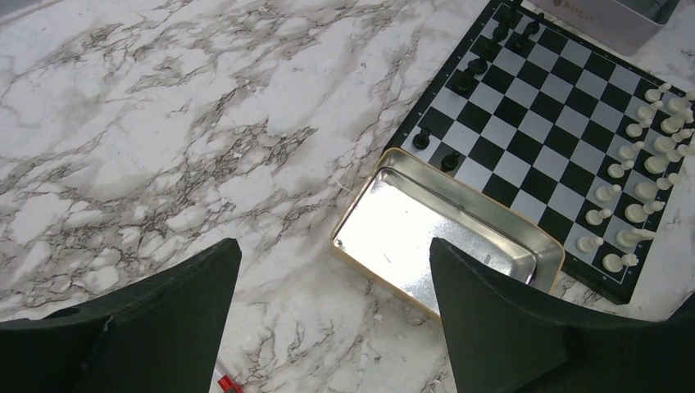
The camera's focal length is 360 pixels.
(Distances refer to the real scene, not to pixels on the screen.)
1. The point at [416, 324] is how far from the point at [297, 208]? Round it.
I get 6 inches.
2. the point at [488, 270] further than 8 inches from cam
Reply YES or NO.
NO
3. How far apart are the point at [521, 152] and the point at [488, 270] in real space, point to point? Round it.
13 inches
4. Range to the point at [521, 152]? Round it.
Its depth is about 15 inches.
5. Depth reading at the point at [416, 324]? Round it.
13 inches from the camera.
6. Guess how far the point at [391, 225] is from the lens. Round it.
I'd estimate 14 inches.
